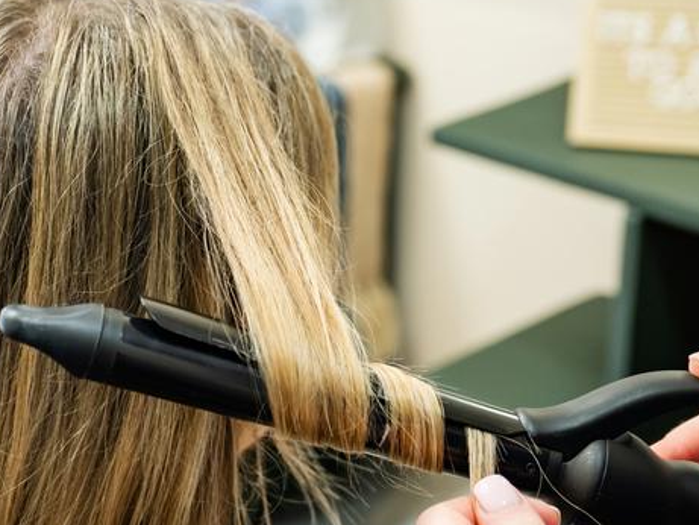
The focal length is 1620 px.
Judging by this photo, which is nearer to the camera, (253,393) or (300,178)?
(253,393)

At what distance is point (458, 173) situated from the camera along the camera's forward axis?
7.15 feet

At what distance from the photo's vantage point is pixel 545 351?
1.86 m

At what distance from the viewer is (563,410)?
0.80 metres

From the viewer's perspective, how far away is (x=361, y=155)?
2.12 meters

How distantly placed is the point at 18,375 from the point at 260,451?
0.29 meters

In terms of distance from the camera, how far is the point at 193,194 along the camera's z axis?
34.6 inches

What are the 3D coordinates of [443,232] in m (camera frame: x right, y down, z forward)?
(0.13, -0.04, 2.23)

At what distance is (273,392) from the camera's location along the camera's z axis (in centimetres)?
72

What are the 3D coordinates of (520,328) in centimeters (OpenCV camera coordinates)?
(20, 8, 194)

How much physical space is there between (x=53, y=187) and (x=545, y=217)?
1310 millimetres

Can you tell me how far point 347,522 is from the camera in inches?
77.7

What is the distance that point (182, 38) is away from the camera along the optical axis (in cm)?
91

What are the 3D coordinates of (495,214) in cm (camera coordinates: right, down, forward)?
(19, -6, 216)

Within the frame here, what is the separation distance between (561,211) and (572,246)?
0.05 m

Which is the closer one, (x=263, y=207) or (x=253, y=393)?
(x=253, y=393)

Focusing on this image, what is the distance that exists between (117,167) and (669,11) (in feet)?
3.15

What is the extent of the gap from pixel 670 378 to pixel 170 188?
28 centimetres

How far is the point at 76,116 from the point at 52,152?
2 cm

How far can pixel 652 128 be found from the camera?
1689 millimetres
